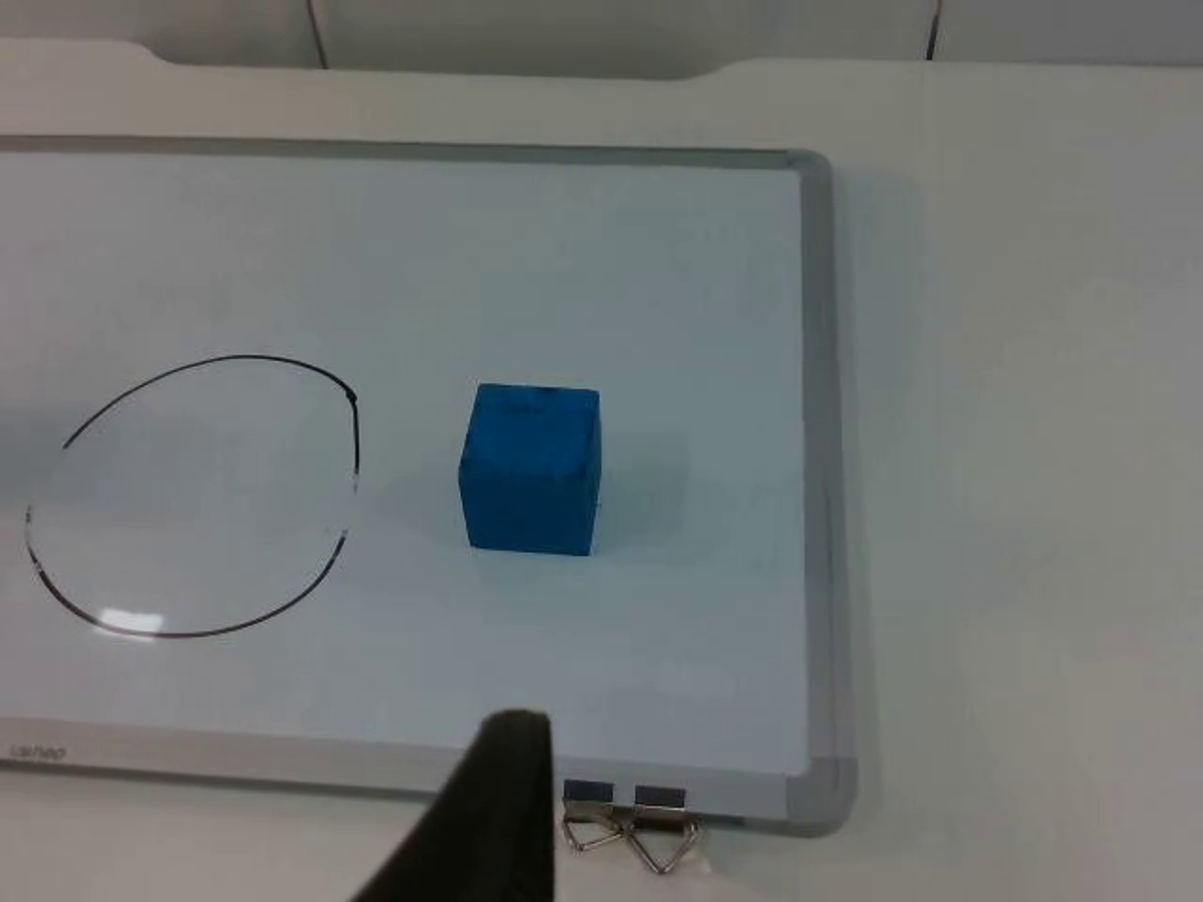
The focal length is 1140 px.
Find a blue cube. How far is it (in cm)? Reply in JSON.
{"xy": [531, 468], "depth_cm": 43.6}
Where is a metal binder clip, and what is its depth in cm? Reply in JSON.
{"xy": [630, 835], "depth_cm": 39.7}
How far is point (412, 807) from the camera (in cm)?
40.9
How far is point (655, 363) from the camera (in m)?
0.542
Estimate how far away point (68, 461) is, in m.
0.519
